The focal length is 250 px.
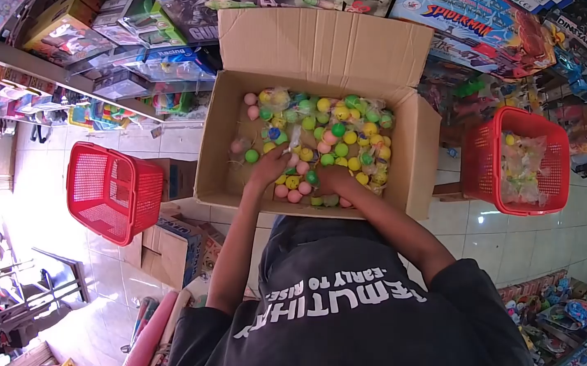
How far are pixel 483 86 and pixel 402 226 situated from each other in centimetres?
67.8

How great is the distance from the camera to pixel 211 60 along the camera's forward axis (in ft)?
2.29

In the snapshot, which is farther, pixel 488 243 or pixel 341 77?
pixel 488 243

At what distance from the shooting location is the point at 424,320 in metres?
0.19

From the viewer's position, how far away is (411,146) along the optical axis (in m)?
0.52

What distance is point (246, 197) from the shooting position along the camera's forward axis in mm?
491

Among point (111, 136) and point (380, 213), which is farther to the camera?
point (111, 136)

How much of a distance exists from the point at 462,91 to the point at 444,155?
0.67 meters

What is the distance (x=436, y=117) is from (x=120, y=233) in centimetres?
103.6

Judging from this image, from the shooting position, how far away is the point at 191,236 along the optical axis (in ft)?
3.71

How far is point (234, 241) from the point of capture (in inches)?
17.44

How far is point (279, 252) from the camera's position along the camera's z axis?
47.7 centimetres

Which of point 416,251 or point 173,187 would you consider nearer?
point 416,251

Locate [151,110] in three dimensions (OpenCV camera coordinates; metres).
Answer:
(-0.899, -0.442, 1.360)

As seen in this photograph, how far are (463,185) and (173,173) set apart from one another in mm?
1027

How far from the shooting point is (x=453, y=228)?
4.269 feet

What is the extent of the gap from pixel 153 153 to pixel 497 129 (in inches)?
68.34

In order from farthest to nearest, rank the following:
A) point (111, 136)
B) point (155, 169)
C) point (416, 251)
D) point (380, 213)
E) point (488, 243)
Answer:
1. point (111, 136)
2. point (488, 243)
3. point (155, 169)
4. point (380, 213)
5. point (416, 251)

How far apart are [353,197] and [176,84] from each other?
3.713 ft

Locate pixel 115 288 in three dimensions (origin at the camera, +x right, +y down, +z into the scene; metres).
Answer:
(-1.485, 0.861, 1.572)

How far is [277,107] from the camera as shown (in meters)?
0.65

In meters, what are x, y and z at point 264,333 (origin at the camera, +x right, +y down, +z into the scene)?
(-0.031, 0.149, 0.219)

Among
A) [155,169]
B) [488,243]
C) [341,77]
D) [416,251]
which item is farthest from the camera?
[488,243]
